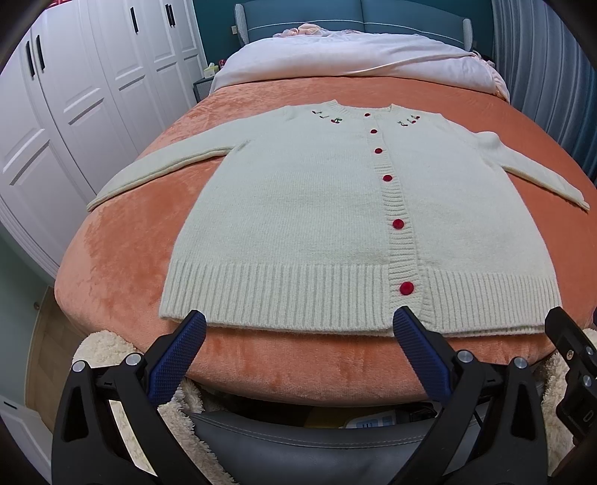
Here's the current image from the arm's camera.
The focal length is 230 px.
Verify: the white quilt located at (355, 56) has smaller depth from the camera than the cream knitted cardigan located at (298, 208). No.
Is pixel (358, 304) or pixel (325, 168) the nearer one? pixel (358, 304)
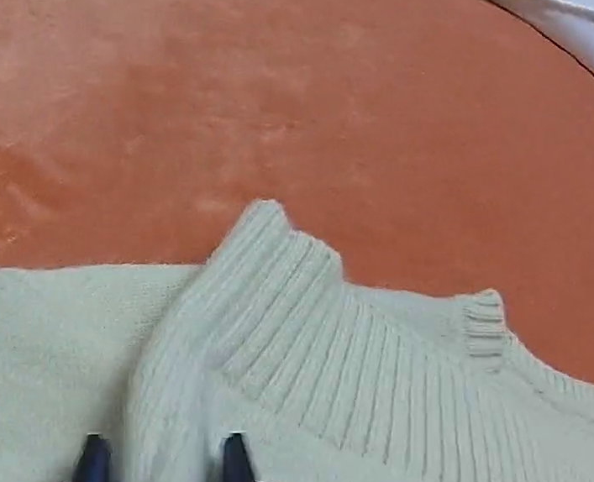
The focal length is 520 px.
Verify: pixel (189, 479) has smaller depth from the camera than pixel (563, 312). Yes.
Is pixel (208, 448) or pixel (307, 385) the nearer one? pixel (208, 448)
